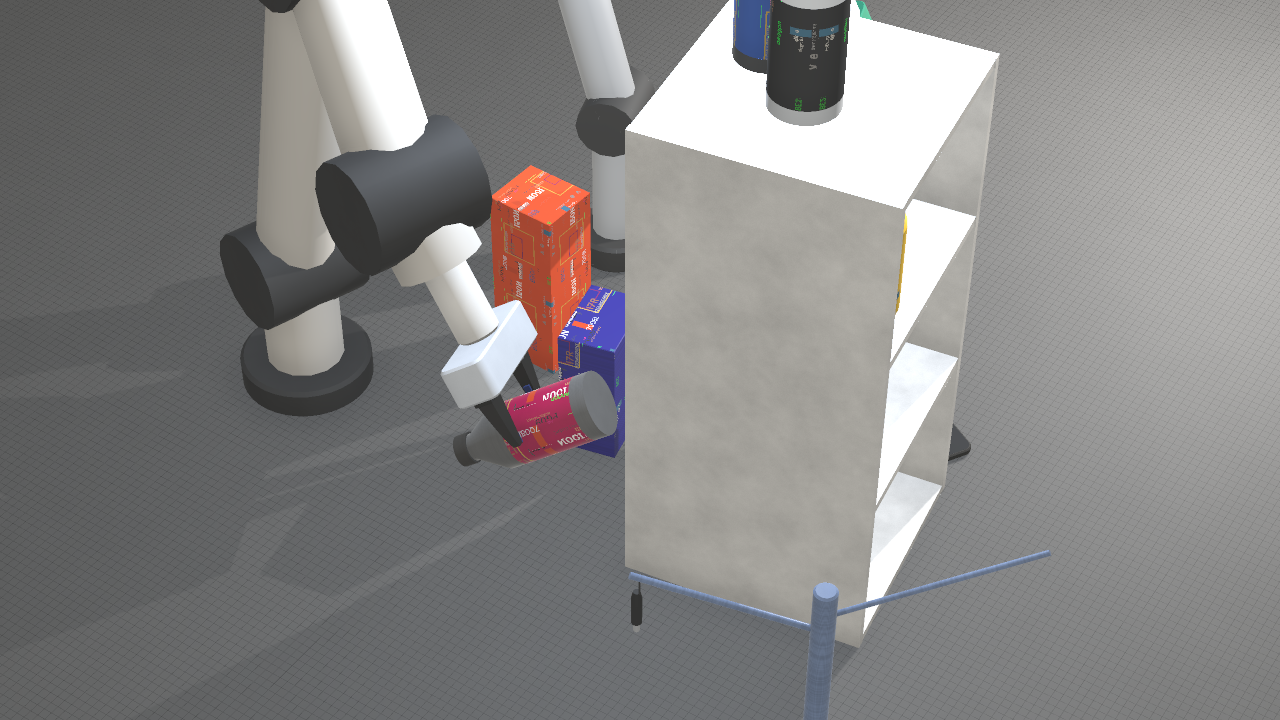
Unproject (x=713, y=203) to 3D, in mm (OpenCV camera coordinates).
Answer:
(62, -132, 2032)

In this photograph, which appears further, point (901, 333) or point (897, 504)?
point (897, 504)

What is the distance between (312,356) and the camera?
99.32 inches

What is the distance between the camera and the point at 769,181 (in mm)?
1990

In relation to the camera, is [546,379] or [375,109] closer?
[375,109]

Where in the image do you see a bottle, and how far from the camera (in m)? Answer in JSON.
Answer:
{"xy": [544, 423], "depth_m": 2.146}

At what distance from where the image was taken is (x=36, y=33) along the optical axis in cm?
306.8

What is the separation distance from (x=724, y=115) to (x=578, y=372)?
472mm

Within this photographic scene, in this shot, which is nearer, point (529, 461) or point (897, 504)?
point (529, 461)

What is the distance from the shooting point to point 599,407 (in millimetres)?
2152

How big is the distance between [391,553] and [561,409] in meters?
0.346

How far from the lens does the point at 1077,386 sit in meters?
2.583

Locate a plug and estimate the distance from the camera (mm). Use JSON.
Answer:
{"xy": [636, 610], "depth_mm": 1989}

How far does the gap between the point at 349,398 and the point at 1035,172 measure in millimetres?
881

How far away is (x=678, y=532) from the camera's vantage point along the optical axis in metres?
2.317

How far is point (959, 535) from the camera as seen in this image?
2.418 m

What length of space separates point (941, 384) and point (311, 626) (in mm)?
652

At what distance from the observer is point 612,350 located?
94.50 inches

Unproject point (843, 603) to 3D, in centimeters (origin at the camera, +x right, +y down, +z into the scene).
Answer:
(19.3, 23.1, 227.6)
